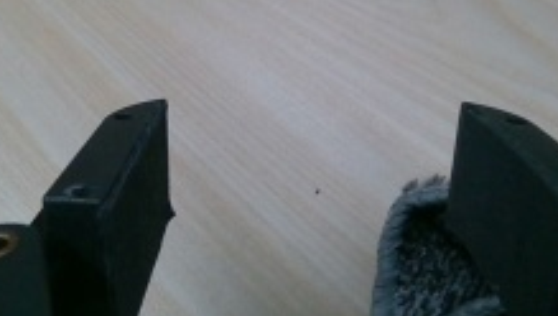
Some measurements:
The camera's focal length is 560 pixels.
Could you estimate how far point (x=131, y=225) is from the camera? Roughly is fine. 8 cm.
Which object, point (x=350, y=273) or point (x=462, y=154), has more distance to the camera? Point (x=350, y=273).
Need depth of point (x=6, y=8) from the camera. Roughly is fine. 20 cm.
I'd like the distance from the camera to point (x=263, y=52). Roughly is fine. 19 cm.
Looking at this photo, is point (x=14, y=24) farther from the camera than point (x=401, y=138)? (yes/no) Yes.
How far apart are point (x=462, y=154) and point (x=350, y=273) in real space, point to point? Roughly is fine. 6 cm.
